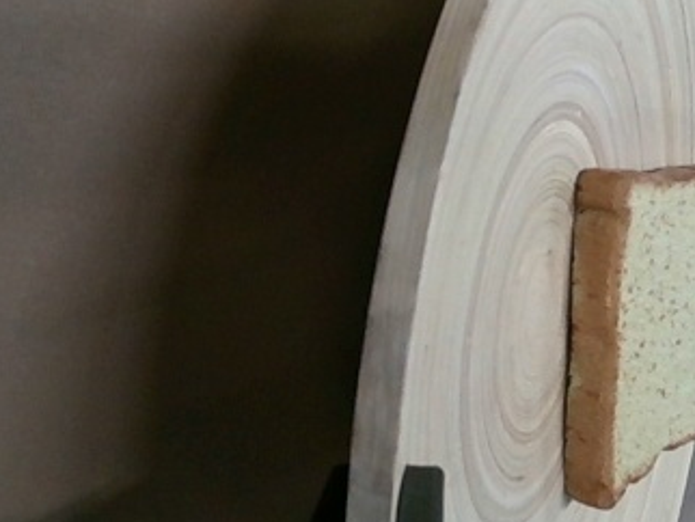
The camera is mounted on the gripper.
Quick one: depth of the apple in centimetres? not found
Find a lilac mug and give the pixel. not in the image
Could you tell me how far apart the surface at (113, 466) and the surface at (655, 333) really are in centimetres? 19
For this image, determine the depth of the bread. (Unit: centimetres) 30
